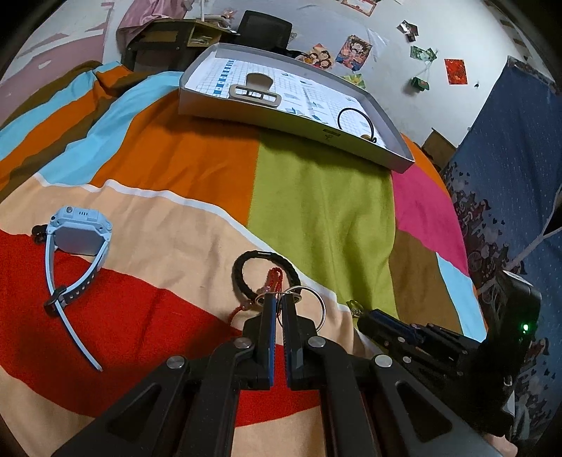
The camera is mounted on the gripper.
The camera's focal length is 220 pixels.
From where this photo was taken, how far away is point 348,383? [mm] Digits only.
53

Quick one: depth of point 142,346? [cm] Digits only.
10.3

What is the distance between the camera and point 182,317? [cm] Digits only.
12.4

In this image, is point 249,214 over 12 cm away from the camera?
Yep

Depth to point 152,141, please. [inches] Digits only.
7.3

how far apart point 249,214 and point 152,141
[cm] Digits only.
14.0

